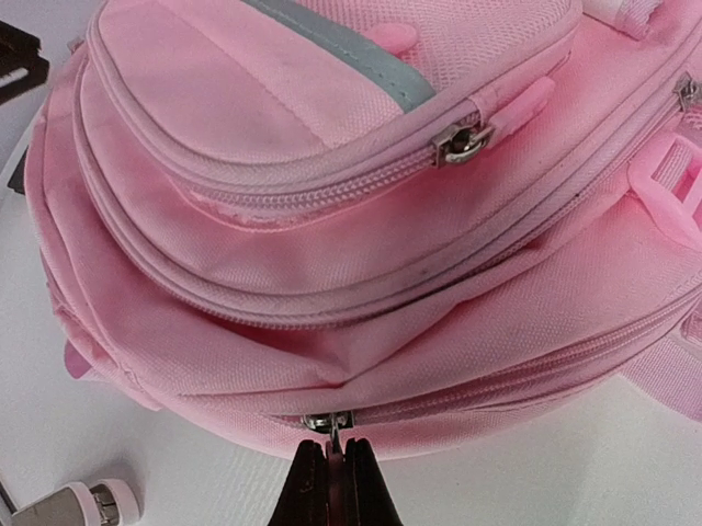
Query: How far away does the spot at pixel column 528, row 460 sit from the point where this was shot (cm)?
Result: 11.7
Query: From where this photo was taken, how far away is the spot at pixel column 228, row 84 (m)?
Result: 0.110
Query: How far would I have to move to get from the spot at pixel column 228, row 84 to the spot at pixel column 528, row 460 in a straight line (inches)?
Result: 6.7
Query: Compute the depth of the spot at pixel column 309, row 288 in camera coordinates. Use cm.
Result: 9.9
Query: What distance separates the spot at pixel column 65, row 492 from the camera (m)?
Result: 0.125
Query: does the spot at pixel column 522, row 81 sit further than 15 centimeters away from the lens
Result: no
